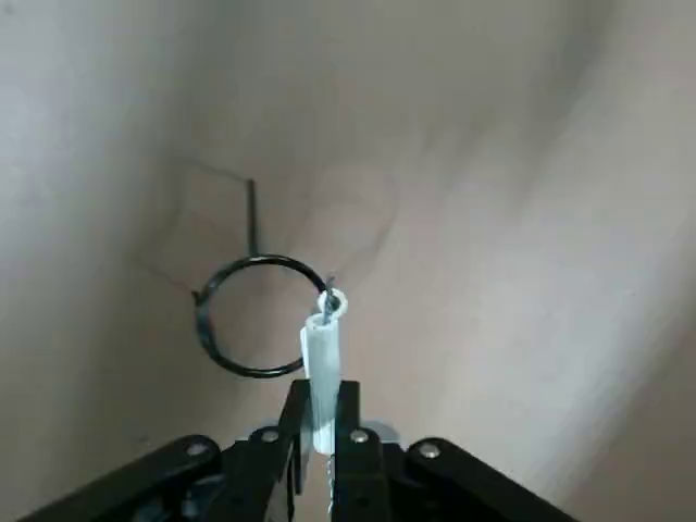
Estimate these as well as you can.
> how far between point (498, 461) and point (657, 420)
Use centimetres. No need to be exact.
Somewhere around 24 centimetres.
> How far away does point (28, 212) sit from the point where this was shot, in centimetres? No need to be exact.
It's roughly 32 centimetres from the lens.
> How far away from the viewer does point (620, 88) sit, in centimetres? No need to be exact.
Maybe 39 centimetres.
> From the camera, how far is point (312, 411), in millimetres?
Maybe 151 millimetres.
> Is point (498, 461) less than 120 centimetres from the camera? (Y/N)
Y
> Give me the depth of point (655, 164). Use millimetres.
I'd estimate 426 millimetres.
